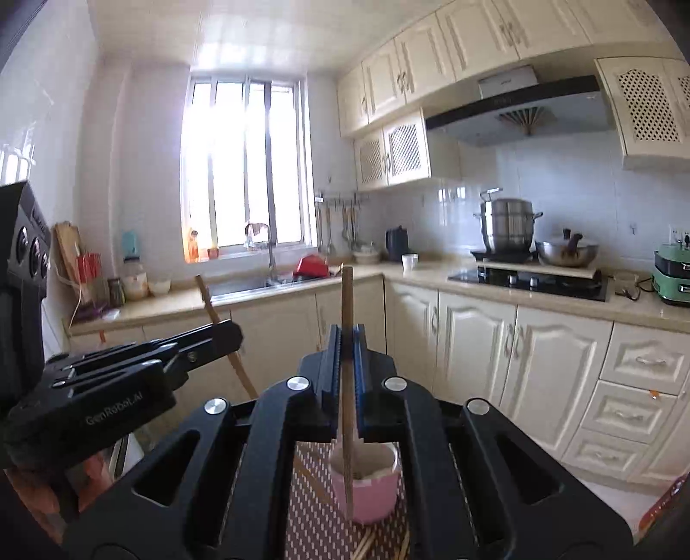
the point at (x=161, y=231) range from camera ... 1.278 m
measured depth of the point at (x=333, y=198) ... 1.920 m
the point at (x=227, y=375) depth estimate ... 1.059 m
measured depth of the point at (x=164, y=300) ... 1.095 m
farther item, the point at (x=414, y=451) vs the point at (x=499, y=245) ... the point at (x=499, y=245)
lens-to-point at (x=437, y=425) distance ... 0.059 m
